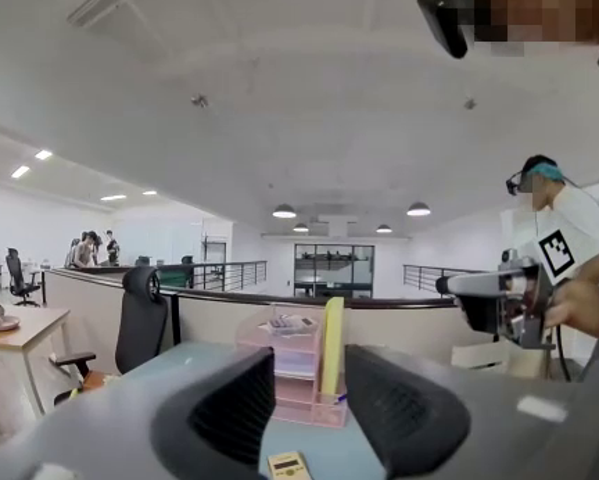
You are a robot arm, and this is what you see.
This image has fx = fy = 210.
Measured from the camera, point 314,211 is 672 centimeters away.
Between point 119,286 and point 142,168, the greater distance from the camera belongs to point 142,168.
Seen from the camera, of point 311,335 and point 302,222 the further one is point 302,222.
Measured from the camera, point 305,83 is 241 centimeters away.
